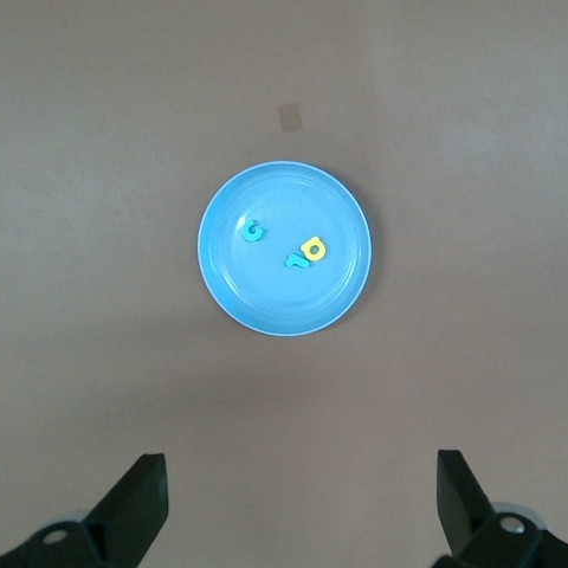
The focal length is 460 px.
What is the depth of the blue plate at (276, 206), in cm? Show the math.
True size: about 19.7 cm
Opposite edges: (222, 186), (346, 310)
Size in pixels = sqrt((346 - 222)^2 + (310 - 186)^2) = 175 px
Depth = focal length * true size / size in pixels = 460 * 19.7 / 175 = 51.8 cm
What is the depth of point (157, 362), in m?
0.572
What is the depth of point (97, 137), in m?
0.531
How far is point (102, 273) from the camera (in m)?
0.557
